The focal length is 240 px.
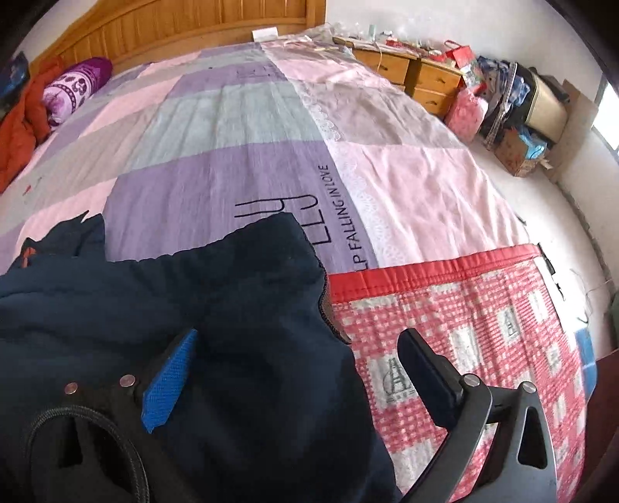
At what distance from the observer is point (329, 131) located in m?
0.32

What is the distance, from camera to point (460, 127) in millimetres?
1261

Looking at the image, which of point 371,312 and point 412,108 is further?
point 412,108

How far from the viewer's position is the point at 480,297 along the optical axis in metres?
0.20

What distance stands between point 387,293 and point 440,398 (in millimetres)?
126

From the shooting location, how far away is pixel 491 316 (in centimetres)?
18.4

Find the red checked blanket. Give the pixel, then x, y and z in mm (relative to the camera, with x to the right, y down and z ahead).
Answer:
(483,329), at (174, 66, 177)

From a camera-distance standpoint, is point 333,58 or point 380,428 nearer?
point 380,428

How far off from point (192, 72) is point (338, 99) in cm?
55.4

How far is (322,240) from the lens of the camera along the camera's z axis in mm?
214

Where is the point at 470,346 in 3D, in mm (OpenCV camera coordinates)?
(151, 77, 168)

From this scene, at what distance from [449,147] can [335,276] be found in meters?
0.37

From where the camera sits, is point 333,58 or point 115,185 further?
point 333,58

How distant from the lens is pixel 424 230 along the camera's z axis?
0.782ft

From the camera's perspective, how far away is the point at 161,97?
0.43m

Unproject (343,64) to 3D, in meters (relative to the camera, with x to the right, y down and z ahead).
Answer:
(0.138, -0.680, 0.612)

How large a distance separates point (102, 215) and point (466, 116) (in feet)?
6.41

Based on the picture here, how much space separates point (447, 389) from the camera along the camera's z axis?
0.07 meters
